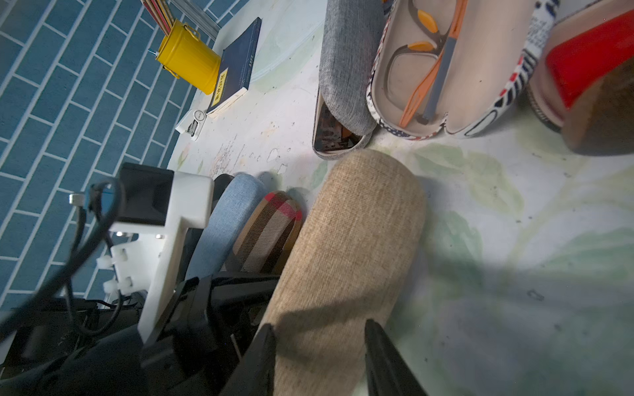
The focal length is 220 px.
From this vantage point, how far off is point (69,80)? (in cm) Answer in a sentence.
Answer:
The estimated depth of point (69,80) from the camera is 52.9 centimetres.
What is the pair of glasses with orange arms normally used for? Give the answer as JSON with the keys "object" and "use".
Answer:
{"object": "glasses", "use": "worn over the eyes to help someone see"}
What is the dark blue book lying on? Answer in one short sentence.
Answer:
The dark blue book is lying on the table.
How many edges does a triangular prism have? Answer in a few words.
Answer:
Nine edges
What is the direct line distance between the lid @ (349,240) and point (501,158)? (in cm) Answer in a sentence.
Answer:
The Euclidean distance from the lid @ (349,240) to point (501,158) measures 11.1 centimetres.
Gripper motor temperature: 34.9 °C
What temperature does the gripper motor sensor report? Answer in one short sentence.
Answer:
The gripper motor sensor reports 34.9 °C.
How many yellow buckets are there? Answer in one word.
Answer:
One
